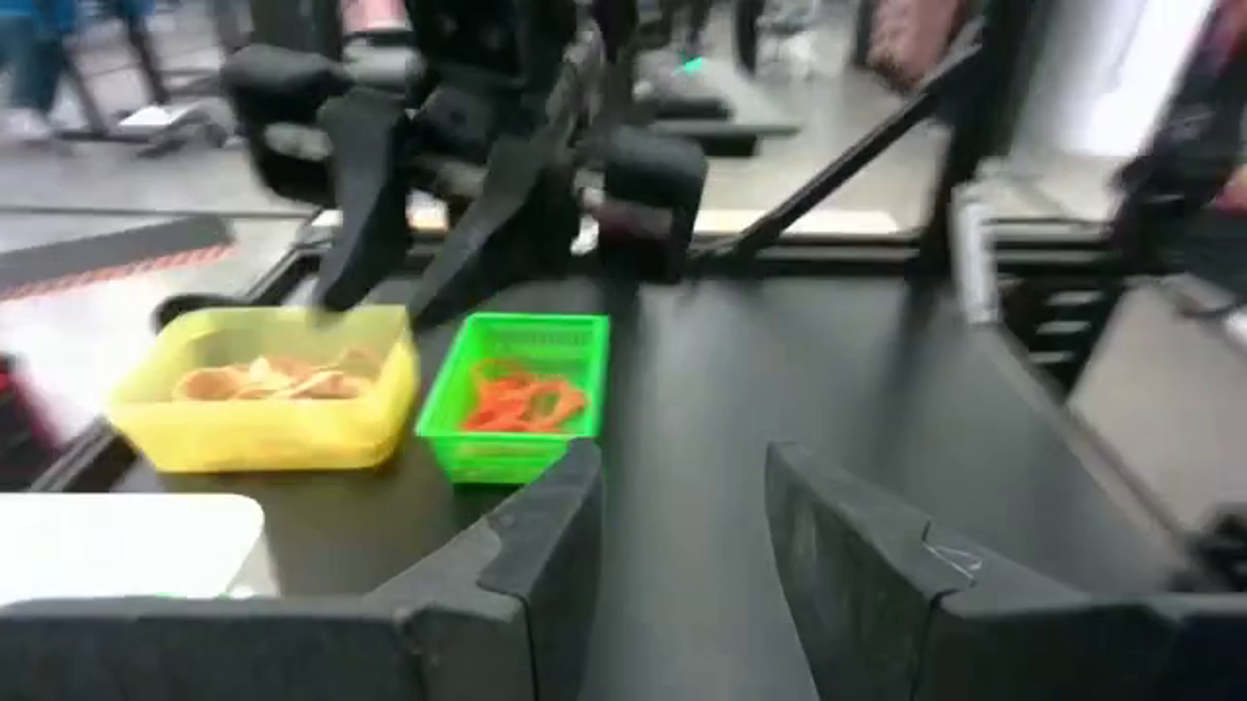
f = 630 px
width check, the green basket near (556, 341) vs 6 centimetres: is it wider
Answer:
yes
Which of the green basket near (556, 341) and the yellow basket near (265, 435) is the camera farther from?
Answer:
the green basket
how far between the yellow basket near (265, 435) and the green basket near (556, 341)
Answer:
0.22 metres
